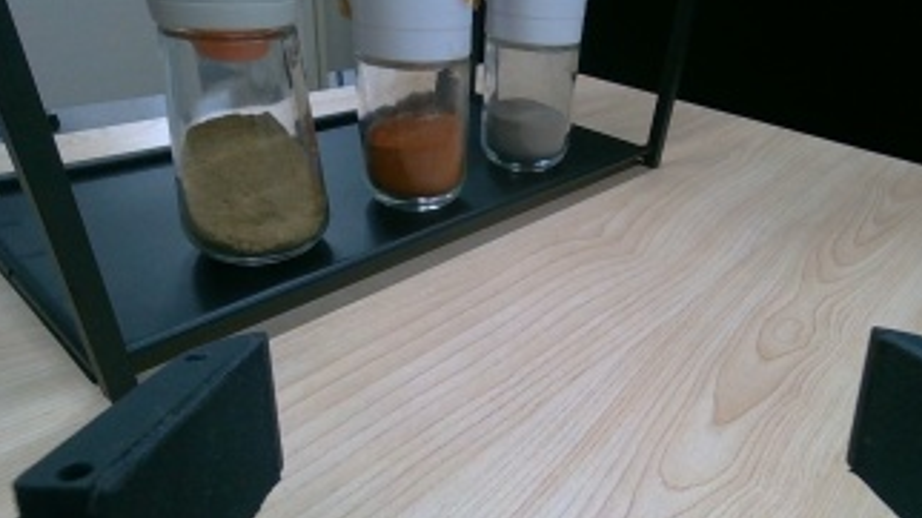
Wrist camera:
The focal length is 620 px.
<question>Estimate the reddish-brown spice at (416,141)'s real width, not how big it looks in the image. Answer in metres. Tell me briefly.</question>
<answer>To fit around the reddish-brown spice at (416,141), the fingers should spread 0.053 meters.</answer>
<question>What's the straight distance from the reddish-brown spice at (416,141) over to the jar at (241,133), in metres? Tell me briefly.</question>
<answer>The distance of the reddish-brown spice at (416,141) from the jar at (241,133) is about 0.103 meters.</answer>
